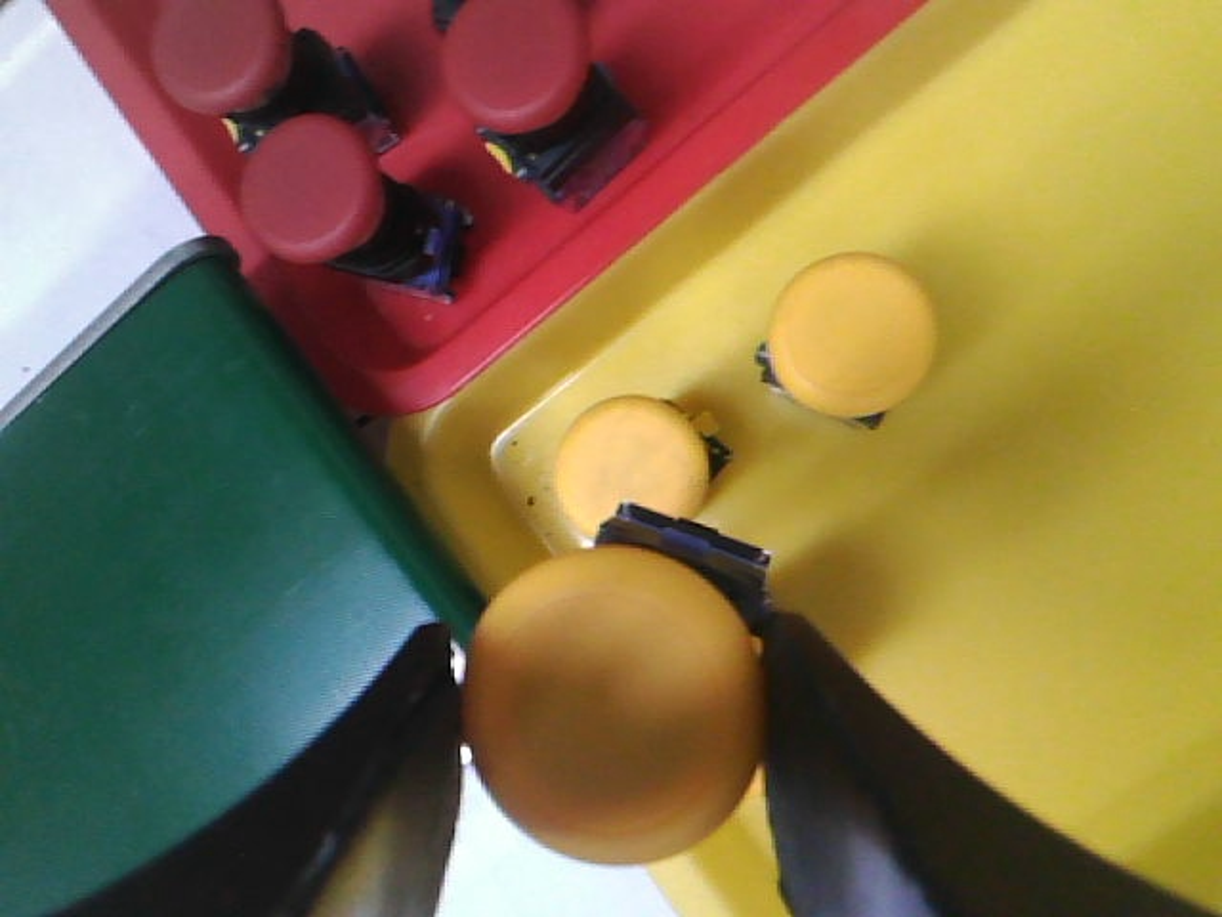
[request] If the red-capped button at pixel (516, 52) started tipping sideways toward the yellow button at pixel (854, 333), which side of the red-capped button at pixel (516, 52), left or right as the camera sees it, would need a brace?
[reply] right
[request] Of the red-capped button at pixel (516, 52) or the yellow button at pixel (854, 333), which would a left-moving sweep hit last?
[reply] the red-capped button
[request] Is it true that the part of the yellow tray at pixel (1007, 553) is anywhere but the right half of the image?
[reply] no
